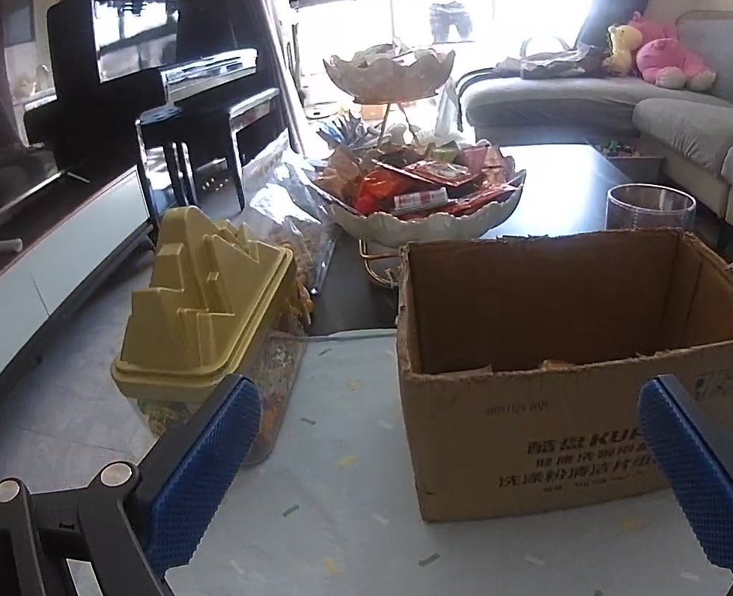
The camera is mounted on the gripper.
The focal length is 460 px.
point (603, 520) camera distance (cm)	27
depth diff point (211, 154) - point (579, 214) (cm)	132
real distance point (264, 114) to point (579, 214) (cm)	203
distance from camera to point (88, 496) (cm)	7
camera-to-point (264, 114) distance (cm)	230
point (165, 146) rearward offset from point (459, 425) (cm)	170
